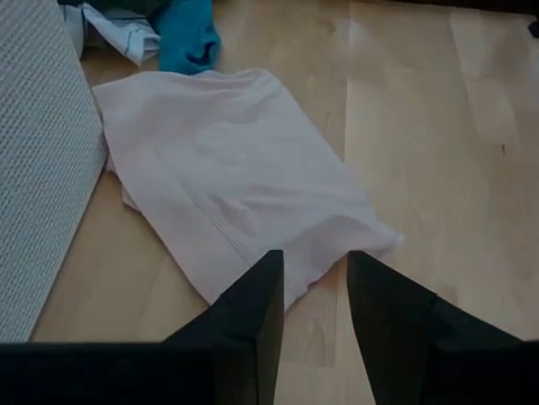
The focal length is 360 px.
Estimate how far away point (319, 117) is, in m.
0.356
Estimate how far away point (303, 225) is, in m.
0.235
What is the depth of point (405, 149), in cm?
33.6
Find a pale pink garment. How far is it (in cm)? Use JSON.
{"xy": [243, 189], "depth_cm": 27.8}
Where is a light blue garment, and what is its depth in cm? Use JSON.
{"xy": [183, 26], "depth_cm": 41.0}
